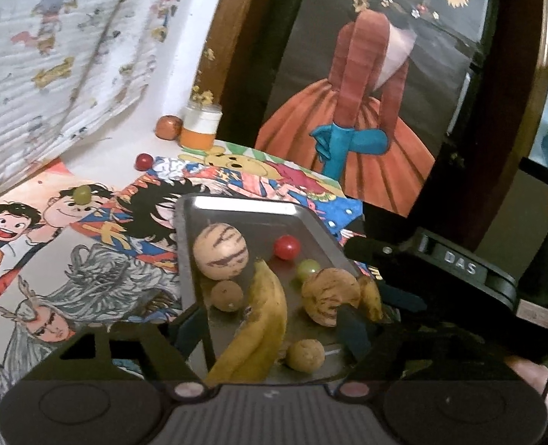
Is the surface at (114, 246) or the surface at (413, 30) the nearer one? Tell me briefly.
The nearer one is the surface at (114, 246).
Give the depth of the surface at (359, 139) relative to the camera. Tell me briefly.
It's roughly 0.866 meters from the lens.
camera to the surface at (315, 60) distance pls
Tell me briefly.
The depth is 0.770 meters.
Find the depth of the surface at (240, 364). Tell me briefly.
Roughly 0.153 meters.
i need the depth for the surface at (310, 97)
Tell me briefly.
It's roughly 0.825 meters from the lens.
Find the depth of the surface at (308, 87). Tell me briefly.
The depth is 0.810 meters.
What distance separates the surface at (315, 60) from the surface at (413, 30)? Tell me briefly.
0.359 meters
